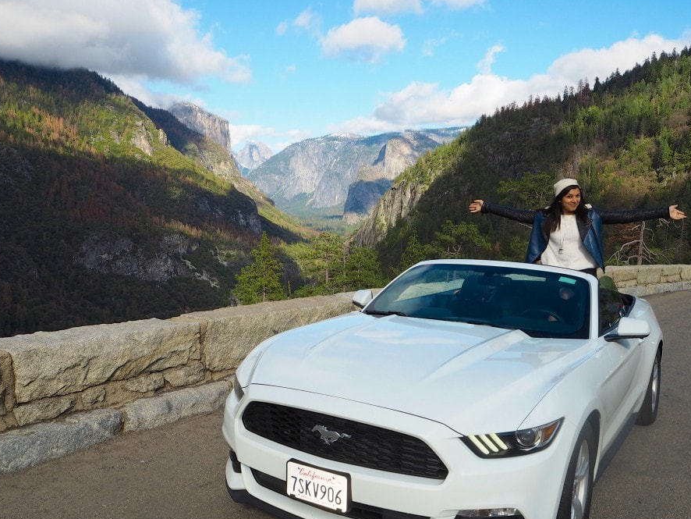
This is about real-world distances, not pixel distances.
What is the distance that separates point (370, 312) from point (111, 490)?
190 centimetres

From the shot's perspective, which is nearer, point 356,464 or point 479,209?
point 356,464

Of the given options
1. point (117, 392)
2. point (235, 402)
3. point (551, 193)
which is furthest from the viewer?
point (551, 193)

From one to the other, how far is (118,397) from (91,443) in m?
0.42

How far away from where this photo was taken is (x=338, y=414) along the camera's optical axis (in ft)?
7.27

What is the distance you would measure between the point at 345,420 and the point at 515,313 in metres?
1.59

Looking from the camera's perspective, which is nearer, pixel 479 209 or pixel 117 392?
pixel 117 392

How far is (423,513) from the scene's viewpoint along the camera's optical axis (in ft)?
6.81

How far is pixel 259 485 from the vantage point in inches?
99.0

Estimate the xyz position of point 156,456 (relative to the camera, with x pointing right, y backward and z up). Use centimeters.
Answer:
(-126, -365, -131)

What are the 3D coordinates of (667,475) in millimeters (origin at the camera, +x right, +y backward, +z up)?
(2008, -3466, -1350)

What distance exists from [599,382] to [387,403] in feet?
4.02

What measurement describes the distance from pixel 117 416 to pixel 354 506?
245 centimetres

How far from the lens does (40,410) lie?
3.63m

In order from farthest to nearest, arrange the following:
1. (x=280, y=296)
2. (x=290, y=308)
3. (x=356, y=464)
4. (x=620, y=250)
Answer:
(x=280, y=296), (x=620, y=250), (x=290, y=308), (x=356, y=464)

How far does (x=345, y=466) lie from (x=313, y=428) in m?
0.21

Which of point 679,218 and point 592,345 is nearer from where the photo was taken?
point 592,345

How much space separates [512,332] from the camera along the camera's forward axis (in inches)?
121

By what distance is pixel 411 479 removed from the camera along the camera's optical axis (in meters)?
2.10

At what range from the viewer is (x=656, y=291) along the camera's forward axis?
586 inches

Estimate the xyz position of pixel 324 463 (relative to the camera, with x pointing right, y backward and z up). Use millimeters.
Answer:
(-87, -2231, -826)

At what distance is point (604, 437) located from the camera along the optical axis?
9.29ft

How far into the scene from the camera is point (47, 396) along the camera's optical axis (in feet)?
12.0
